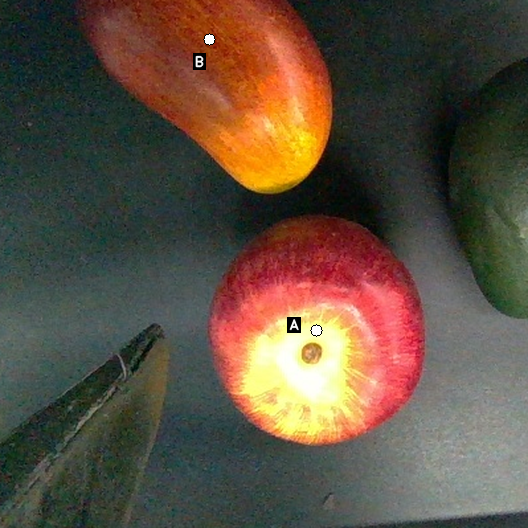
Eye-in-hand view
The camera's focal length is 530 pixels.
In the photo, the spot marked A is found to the left of the gripper.
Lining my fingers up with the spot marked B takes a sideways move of 5.1cm left.
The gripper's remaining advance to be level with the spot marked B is 10.3cm.
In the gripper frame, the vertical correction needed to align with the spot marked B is 3.8cm up.
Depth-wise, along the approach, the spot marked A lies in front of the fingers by 5.1cm.
